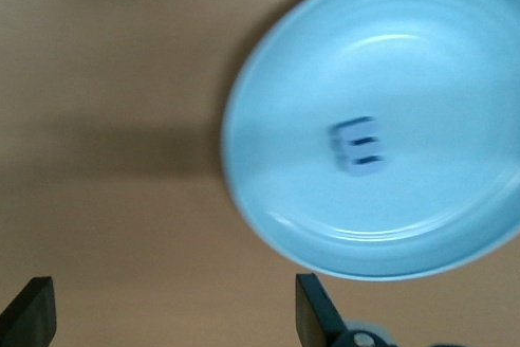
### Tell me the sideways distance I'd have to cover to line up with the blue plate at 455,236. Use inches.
That's 6.9 inches right.

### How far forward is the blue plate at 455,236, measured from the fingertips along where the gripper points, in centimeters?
9.6 centimeters in the pointing direction.

